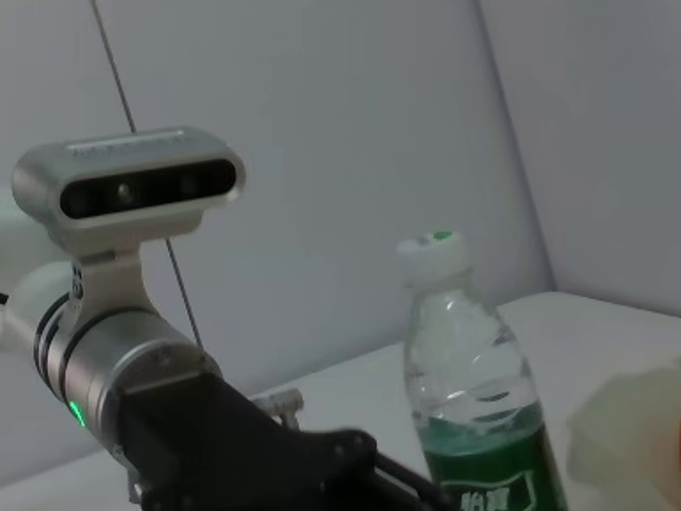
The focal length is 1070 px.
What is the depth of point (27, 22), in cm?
88.7
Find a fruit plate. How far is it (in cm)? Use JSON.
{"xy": [625, 432], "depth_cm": 56.7}
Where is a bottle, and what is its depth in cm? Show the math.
Pixel: (471, 393)
Opposite edges: (421, 439), (540, 405)
Size in the image = sqrt((540 - 421)**2 + (439 - 405)**2) = 124 px
Physical size ~ 5.7 cm
Depth = focal length * physical size / size in the image = 1070 * 5.7 / 124 = 49.2 cm
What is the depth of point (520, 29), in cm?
93.6
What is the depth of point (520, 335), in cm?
91.7
